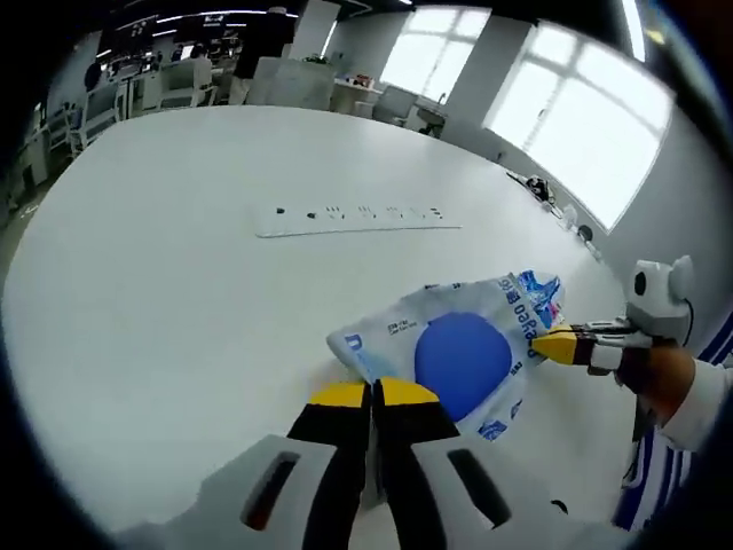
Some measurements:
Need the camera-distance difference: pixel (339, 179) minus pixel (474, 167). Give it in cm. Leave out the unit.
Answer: -45.4
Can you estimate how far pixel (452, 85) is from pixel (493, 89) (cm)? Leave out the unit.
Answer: 68.3
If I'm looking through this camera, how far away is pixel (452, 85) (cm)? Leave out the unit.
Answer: 230.0
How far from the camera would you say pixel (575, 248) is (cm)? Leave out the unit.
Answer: 72.7
